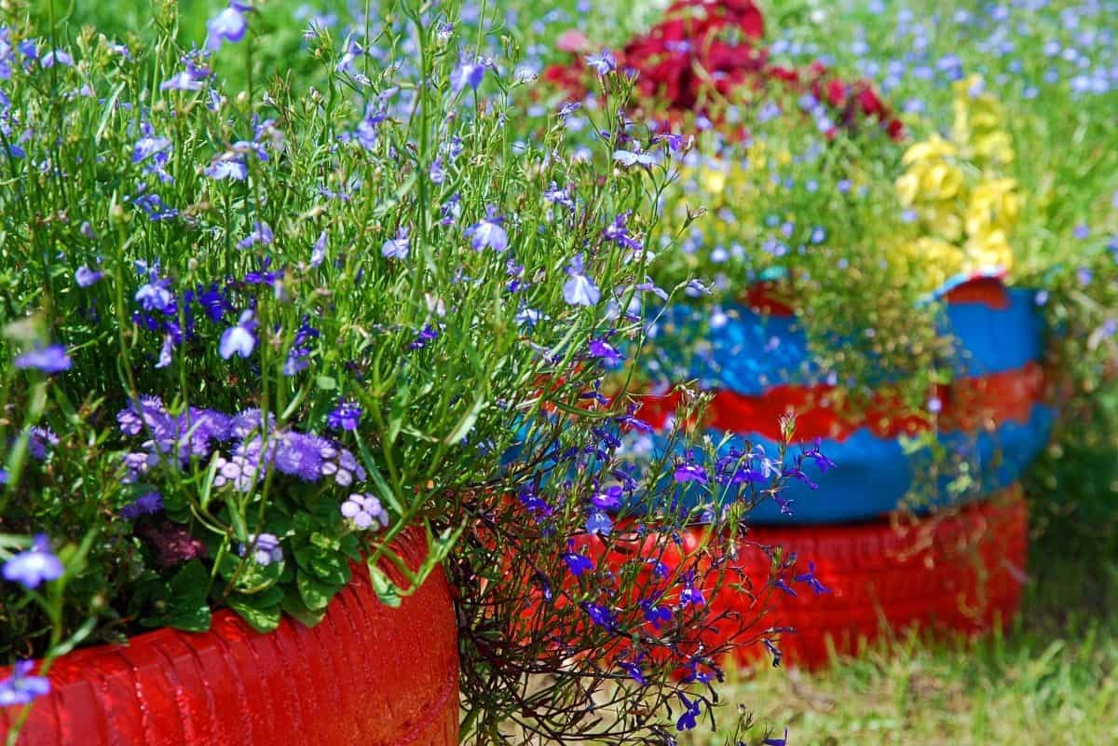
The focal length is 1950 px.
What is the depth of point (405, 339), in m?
1.598
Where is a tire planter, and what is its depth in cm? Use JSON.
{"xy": [866, 581], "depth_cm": 246.4}
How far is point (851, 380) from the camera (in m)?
2.431
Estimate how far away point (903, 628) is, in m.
2.501
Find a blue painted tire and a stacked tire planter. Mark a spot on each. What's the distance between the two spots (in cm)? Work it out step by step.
Blue painted tire: at (865, 449), depth ≈ 243.8 cm
Stacked tire planter: at (879, 476), depth ≈ 245.8 cm
Difference across the image ≈ 4.1 cm
Depth difference = 245.8 − 243.8 = 2.0 cm
Straight-line distance = √(difference across the image² + depth difference²) = √(4.1² + 2.0²) = 4.6 cm
